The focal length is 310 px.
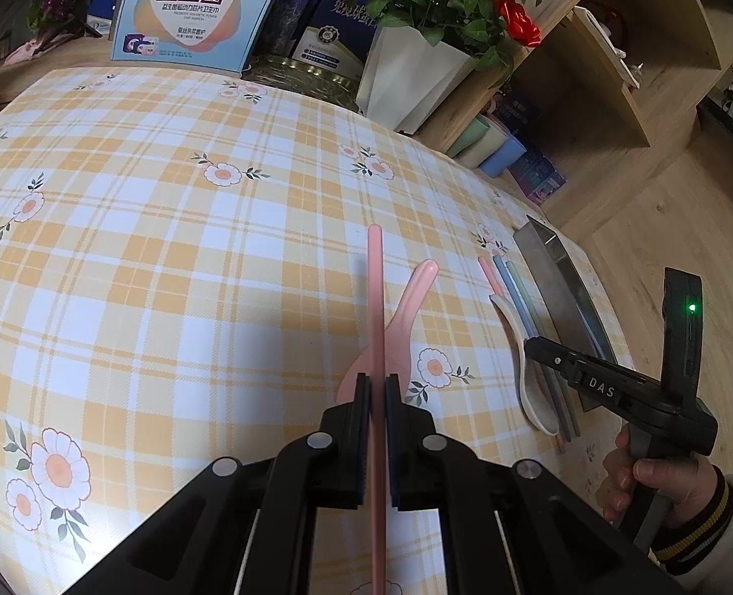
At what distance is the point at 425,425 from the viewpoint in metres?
0.089

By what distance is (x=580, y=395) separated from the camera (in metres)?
0.287

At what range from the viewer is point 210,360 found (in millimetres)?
139

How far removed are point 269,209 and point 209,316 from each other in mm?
99

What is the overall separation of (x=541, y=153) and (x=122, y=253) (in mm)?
863

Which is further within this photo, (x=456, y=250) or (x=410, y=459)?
(x=456, y=250)

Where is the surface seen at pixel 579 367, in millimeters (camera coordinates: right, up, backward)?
(136, -44, -159)

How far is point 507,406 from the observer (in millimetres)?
221

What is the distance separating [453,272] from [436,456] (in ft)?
0.751

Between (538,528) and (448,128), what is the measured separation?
526 mm

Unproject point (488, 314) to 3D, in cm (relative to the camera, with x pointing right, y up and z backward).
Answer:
(11.5, -1.6, -27.3)

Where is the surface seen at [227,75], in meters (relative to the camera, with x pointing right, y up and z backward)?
(-0.213, 0.338, -0.341)

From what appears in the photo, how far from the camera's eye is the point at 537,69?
1.886 ft

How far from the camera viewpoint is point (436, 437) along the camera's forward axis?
79 mm

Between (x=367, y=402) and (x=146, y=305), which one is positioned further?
(x=146, y=305)

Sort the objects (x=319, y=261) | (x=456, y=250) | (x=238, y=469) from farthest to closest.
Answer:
(x=456, y=250)
(x=319, y=261)
(x=238, y=469)

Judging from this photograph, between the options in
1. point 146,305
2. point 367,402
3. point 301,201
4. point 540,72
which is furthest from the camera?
point 540,72

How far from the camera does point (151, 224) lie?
158mm

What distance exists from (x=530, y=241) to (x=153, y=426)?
1.472 feet

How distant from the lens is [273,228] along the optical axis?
0.205 m

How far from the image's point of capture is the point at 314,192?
24.7 centimetres

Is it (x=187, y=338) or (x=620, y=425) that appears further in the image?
(x=620, y=425)

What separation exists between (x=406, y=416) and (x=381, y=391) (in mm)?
29
